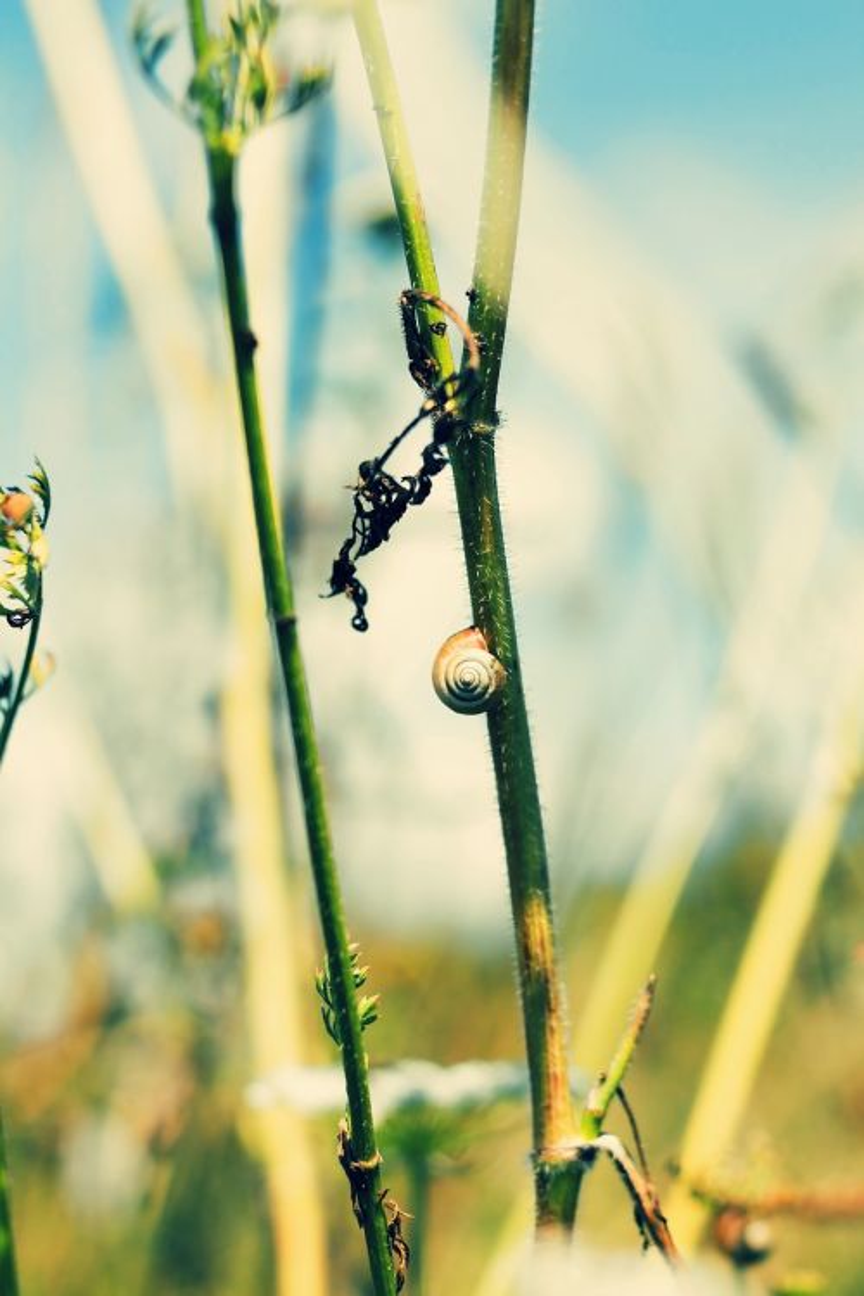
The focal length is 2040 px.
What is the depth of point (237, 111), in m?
0.24
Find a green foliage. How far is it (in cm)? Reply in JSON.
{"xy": [362, 1001], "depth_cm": 27.5}
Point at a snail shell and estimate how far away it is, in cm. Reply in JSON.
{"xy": [467, 673], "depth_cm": 27.7}
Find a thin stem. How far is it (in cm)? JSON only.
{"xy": [617, 1067], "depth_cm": 27.6}
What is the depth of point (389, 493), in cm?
30.7
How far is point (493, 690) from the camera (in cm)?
28.0
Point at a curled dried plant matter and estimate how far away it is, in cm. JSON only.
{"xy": [432, 458], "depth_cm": 29.4}
